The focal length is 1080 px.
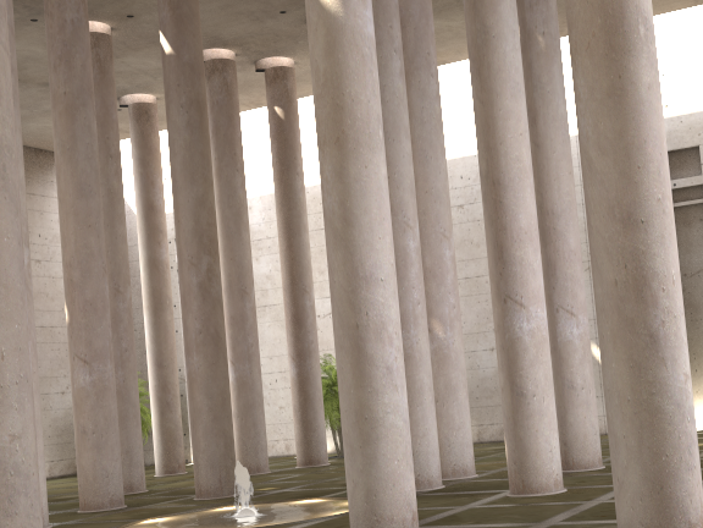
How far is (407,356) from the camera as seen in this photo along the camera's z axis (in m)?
18.0

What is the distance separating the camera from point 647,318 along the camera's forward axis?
938cm

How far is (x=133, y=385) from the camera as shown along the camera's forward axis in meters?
24.4

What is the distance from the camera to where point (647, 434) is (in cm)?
928

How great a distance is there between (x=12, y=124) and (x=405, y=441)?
18.5 feet

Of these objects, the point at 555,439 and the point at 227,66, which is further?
the point at 227,66

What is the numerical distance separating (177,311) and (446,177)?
58.7 feet

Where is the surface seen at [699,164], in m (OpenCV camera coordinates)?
(9.16, -2.63, 28.00)

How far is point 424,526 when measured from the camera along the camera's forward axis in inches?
516

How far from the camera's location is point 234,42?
27064 millimetres

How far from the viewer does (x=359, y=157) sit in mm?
12659

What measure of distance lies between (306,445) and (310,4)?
1619cm

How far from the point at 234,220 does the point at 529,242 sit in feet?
41.2

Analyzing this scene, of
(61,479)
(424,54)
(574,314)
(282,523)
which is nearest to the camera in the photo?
(282,523)

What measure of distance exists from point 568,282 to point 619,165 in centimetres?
949

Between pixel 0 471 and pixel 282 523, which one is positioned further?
pixel 282 523

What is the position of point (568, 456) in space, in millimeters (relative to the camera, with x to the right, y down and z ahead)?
(3793, 3369, 18602)

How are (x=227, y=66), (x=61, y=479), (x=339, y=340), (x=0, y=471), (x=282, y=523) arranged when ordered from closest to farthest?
1. (x=0, y=471)
2. (x=339, y=340)
3. (x=282, y=523)
4. (x=227, y=66)
5. (x=61, y=479)

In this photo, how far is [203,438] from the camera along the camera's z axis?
67.2ft

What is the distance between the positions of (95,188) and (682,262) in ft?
50.2

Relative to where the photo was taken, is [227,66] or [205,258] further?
[227,66]

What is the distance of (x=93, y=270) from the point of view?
2075cm

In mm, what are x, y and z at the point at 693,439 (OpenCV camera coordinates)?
(3051, 1559, 9378)
